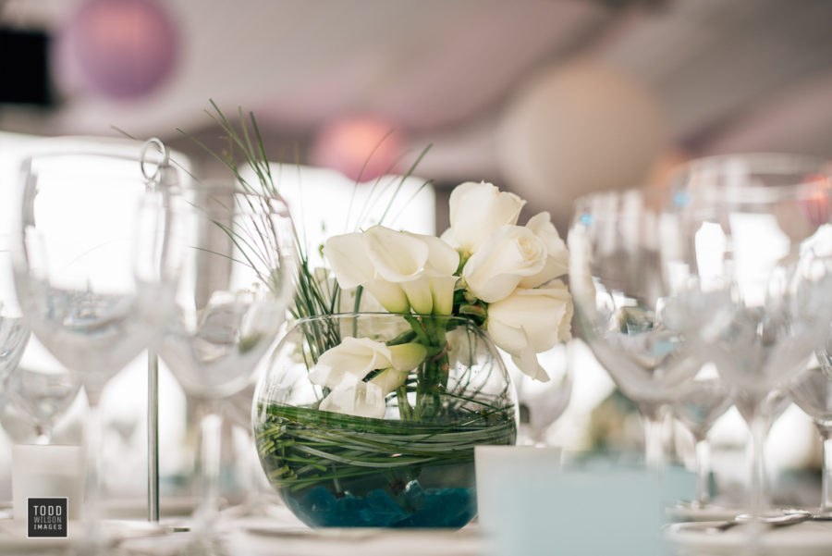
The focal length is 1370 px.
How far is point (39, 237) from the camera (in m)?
0.723
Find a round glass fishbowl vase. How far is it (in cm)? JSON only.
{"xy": [381, 419], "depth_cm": 76.3}
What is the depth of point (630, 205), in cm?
79.6
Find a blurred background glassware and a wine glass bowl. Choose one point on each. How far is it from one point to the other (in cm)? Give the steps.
Blurred background glassware: pixel (93, 272), depth ≈ 72.2 cm
Wine glass bowl: pixel (227, 287), depth ≈ 73.9 cm
Offset across the image ≈ 6.9 cm
Depth offset = 73.9 - 72.2 = 1.7 cm
Straight-line distance = √(offset across the image² + depth offset²) = √(6.9² + 1.7²) = 7.1 cm
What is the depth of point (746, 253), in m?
0.710
